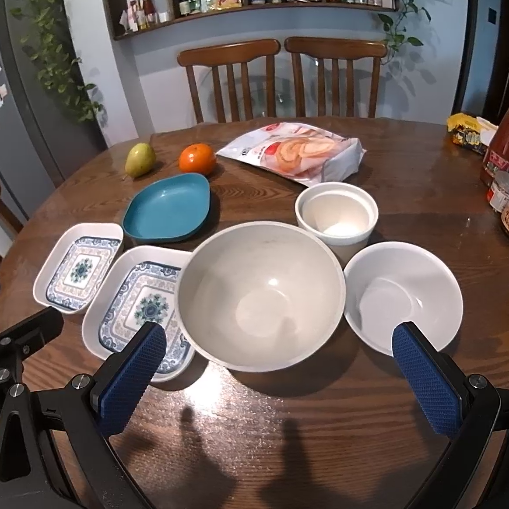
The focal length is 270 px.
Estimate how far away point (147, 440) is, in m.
0.174
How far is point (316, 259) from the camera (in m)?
0.245
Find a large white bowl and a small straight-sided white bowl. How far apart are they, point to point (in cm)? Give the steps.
Large white bowl: pixel (261, 290), depth ≈ 26.7 cm
Small straight-sided white bowl: pixel (339, 213), depth ≈ 29.4 cm
Gap across the image ≈ 11.7 cm
Depth gap = 29.4 − 26.7 = 2.7 cm
Straight-line distance = √(gap across the image² + depth gap²) = √(11.7² + 2.7²) = 12.0 cm
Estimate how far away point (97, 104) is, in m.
1.005
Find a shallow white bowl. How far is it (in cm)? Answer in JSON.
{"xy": [395, 282], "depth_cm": 26.0}
